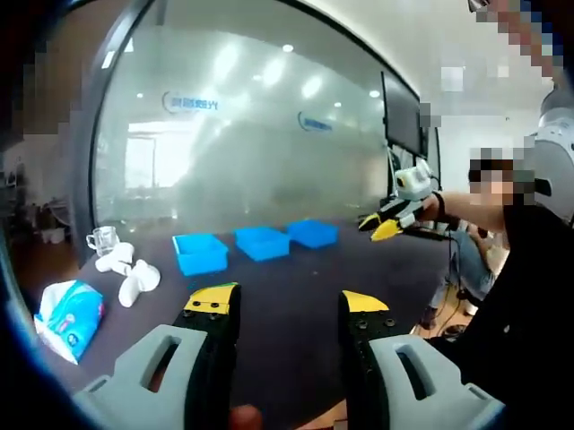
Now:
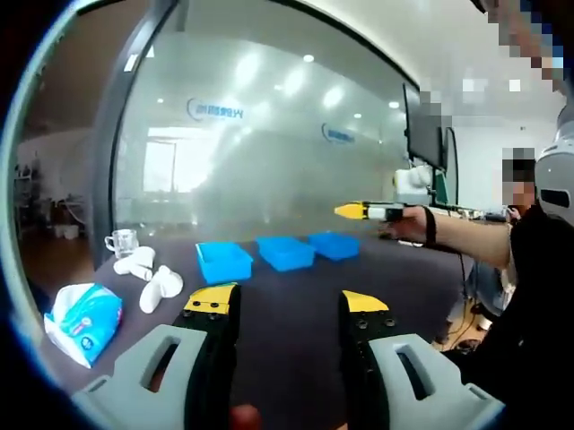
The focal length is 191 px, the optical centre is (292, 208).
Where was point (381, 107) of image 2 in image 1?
[360, 95]
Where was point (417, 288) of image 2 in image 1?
[398, 274]
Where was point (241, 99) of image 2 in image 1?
[220, 91]
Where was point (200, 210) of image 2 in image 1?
[180, 205]
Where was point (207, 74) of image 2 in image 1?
[185, 68]
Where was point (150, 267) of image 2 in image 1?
[129, 262]
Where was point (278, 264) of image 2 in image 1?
[255, 254]
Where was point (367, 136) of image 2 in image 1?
[345, 125]
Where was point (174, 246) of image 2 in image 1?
[155, 241]
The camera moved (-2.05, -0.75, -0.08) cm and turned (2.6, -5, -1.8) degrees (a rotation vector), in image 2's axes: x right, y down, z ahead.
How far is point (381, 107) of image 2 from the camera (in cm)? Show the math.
Match in image 1: (360, 95)
Lens distortion: too large to triangulate
Estimated depth ~ 115.1 cm
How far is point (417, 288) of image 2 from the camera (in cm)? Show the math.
Match in image 1: (398, 274)
Lens distortion: too large to triangulate
Estimated depth ~ 35.3 cm
